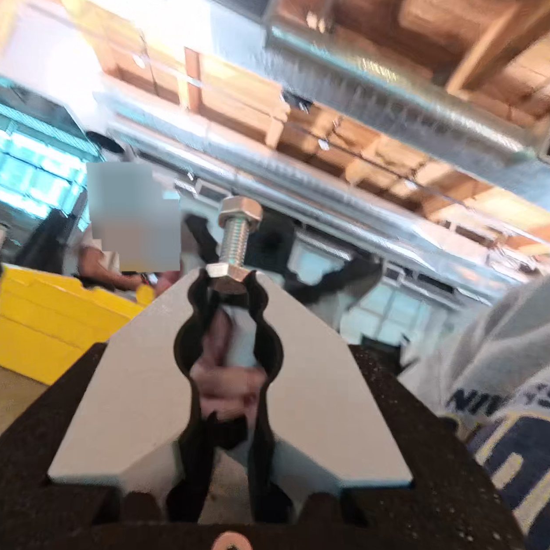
Could you estimate how far the bolt at (x=234, y=241) is from the camera? A rough figure will do. Answer: about 14 centimeters
Could you estimate how far the nut at (x=240, y=209) is from the camera? A rough figure will do. Answer: about 14 centimeters
Could you estimate how far the bin at (x=52, y=321) is from the camera? A rough figure will do. Answer: about 33 centimeters
Could you estimate how far the spot at (x=374, y=16) is from the camera? A rough figure will do. Answer: about 318 centimeters
Could you estimate how far the spot at (x=343, y=379) is from the camera? A rough figure will do. Answer: about 8 centimeters
Could you estimate how far the spot at (x=31, y=358) is from the camera? A rough figure will do. Answer: about 33 centimeters
Depth of the spot at (x=449, y=185) from the viewer? A rough figure will do. Answer: about 484 centimeters
How much more depth does the spot at (x=23, y=404) have than the spot at (x=180, y=500)? A rough figure will do. Answer: about 8 centimeters
